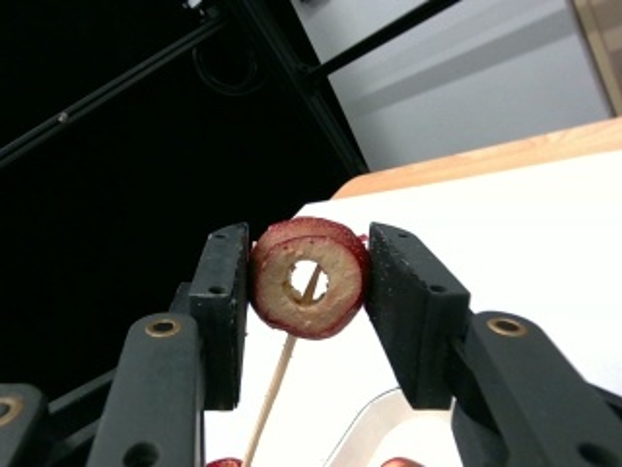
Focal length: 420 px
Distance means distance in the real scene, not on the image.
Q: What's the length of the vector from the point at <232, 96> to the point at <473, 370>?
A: 1564 millimetres
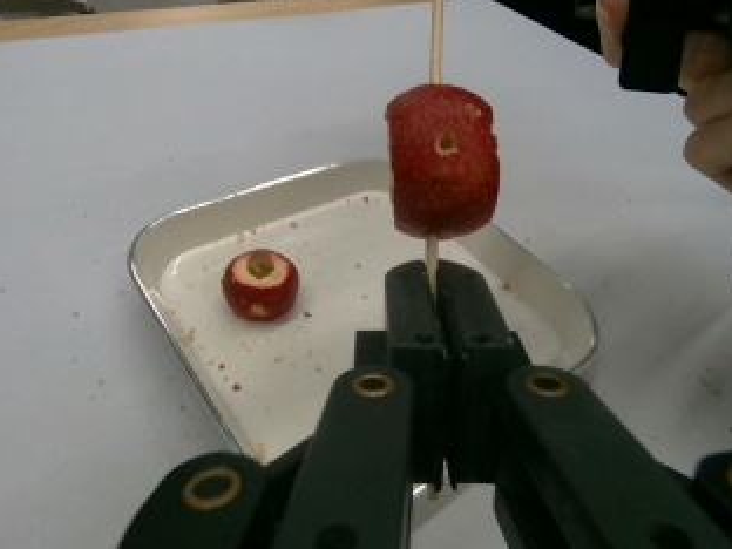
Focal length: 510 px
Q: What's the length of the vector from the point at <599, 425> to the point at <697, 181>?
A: 348 millimetres
